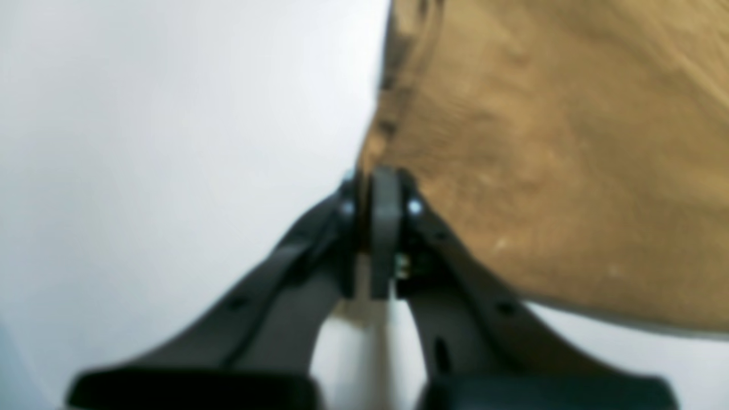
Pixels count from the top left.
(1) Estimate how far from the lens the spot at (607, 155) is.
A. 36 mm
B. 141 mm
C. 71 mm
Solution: B
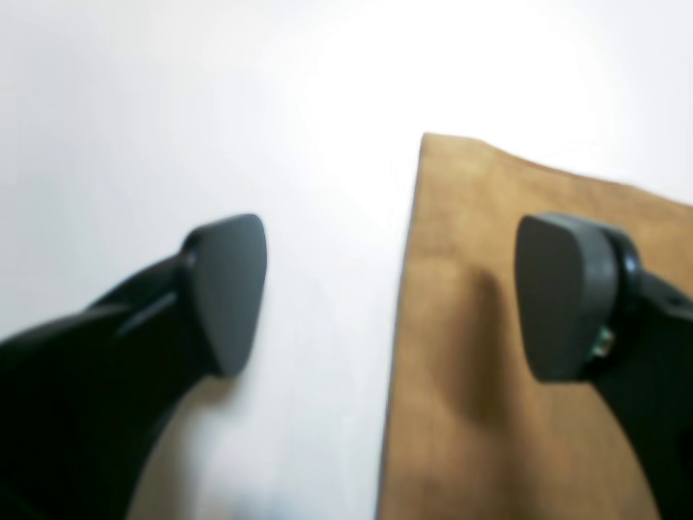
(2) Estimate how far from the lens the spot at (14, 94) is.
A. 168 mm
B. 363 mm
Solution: A
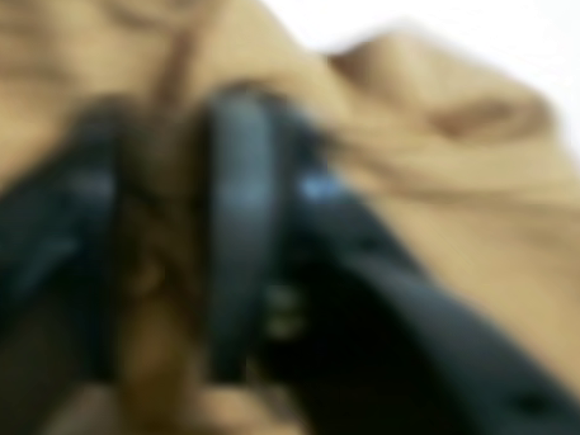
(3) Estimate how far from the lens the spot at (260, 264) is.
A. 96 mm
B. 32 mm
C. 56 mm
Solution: A
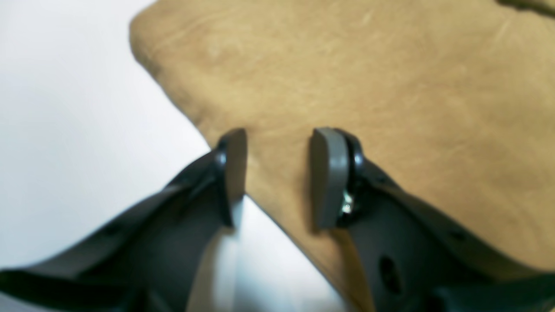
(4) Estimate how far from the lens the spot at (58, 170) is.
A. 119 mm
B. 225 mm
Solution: A
